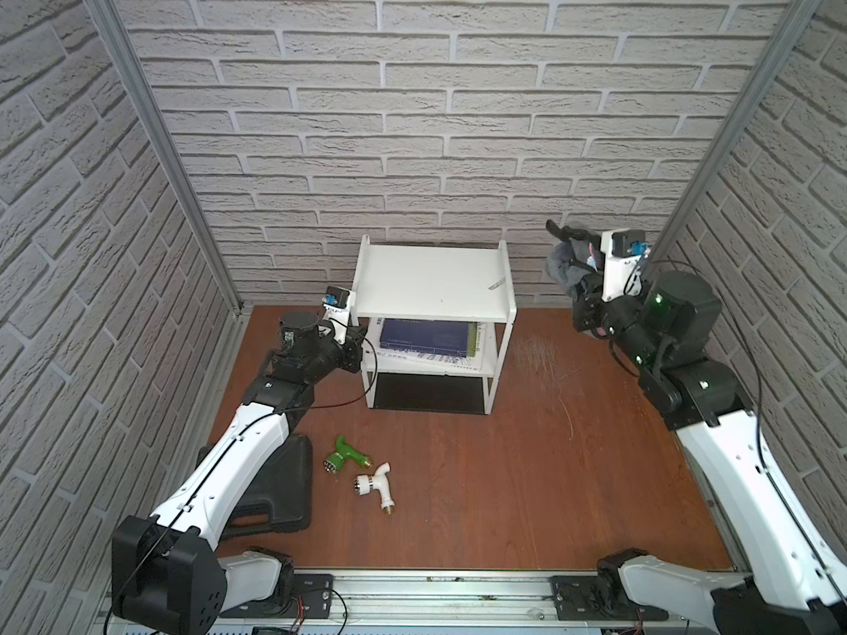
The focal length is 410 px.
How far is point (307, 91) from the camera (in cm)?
81.8
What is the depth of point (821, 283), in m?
0.67
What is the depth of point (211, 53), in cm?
76.6
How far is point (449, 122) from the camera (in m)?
0.86
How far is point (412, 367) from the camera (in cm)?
88.0
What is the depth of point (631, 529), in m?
0.84
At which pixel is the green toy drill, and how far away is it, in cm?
(334, 462), 88.6 cm
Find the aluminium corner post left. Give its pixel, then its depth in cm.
(109, 16), 70.6 cm
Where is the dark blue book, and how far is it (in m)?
(443, 337), 0.886 m
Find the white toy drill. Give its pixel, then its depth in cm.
(378, 480), 87.2 cm
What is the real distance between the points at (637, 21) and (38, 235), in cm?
103.4
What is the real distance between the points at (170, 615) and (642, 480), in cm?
88.8
